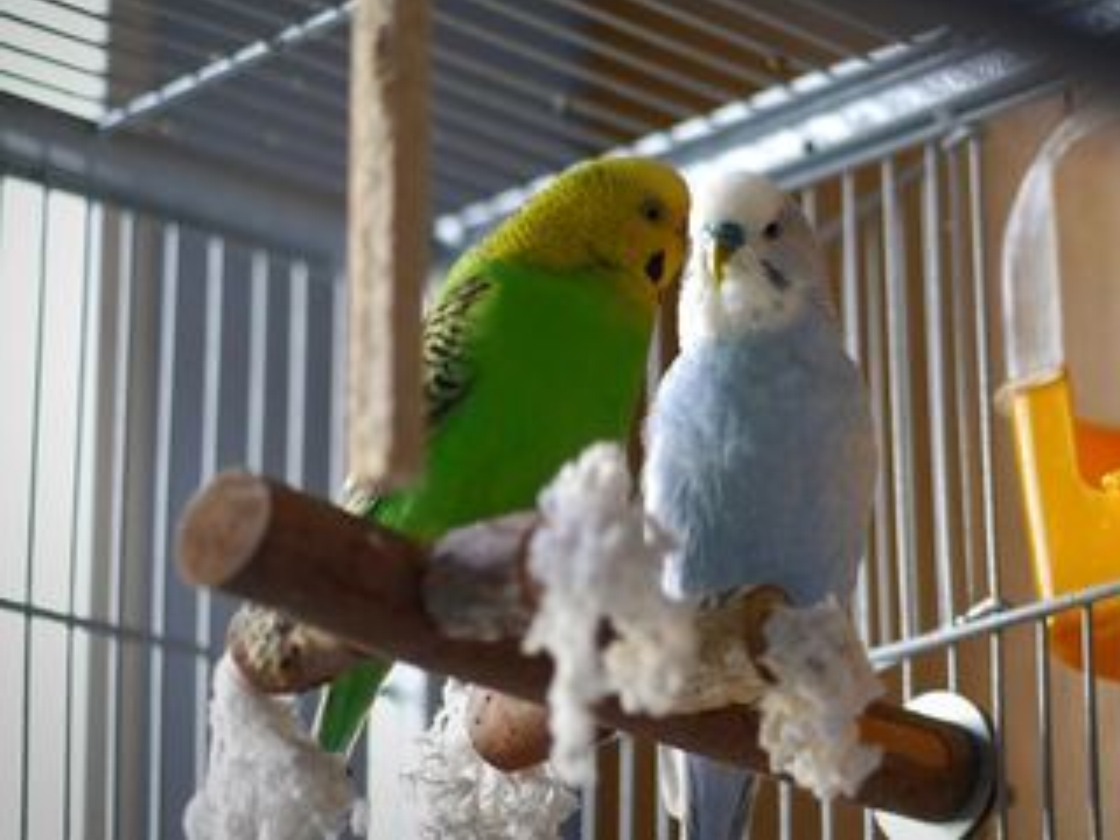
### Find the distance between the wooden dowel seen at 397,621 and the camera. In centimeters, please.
around 81.9 cm

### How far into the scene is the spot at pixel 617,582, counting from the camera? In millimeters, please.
around 788 mm

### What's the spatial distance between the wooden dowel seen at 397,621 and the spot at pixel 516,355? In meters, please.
around 0.147 m

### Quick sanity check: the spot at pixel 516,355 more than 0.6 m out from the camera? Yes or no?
yes

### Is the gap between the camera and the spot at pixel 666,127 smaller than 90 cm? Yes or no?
no

